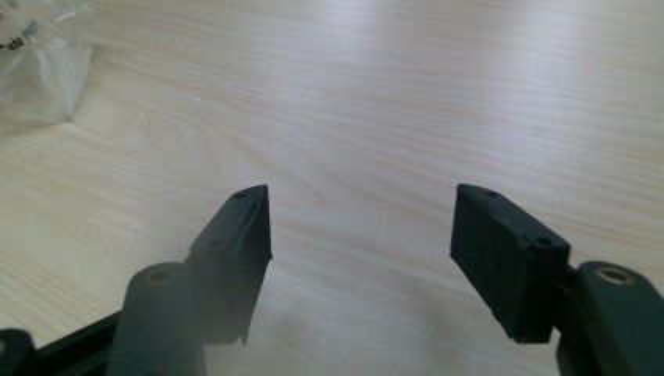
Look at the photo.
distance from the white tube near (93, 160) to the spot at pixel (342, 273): no white tube visible
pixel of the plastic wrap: (39, 63)
